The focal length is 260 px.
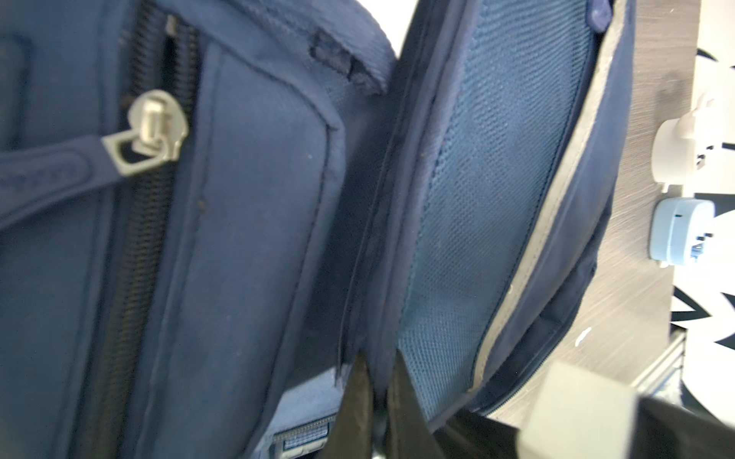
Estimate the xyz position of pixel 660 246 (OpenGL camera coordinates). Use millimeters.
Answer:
(416, -36, -377)

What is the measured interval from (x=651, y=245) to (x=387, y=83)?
515mm

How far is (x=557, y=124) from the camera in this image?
4.32 inches

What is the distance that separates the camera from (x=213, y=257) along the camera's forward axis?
74 mm

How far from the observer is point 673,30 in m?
0.342

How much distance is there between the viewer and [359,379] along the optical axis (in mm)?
76

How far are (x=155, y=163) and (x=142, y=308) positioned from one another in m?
0.039

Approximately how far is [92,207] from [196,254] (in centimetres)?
2.4

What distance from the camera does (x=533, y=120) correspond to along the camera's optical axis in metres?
0.098

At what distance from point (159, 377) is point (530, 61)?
0.494 feet

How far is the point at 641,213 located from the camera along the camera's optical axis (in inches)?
14.42

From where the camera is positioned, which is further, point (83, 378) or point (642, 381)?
point (642, 381)

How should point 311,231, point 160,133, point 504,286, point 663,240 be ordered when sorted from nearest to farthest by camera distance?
point 160,133 < point 311,231 < point 504,286 < point 663,240

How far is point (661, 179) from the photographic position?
1.196 feet

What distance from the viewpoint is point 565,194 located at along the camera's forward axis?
0.122 meters

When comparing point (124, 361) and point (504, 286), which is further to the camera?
point (504, 286)

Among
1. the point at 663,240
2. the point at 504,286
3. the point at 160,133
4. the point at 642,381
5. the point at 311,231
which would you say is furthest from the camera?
the point at 642,381

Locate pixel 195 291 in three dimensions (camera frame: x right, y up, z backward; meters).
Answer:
(-0.052, -0.019, -0.074)

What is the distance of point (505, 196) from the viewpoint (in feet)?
0.331

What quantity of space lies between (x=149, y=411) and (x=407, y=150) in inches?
4.18

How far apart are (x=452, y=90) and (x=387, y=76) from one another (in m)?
0.024

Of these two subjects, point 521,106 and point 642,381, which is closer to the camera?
point 521,106

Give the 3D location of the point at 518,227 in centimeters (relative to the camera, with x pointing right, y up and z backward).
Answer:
(6.4, -0.3, -11.6)
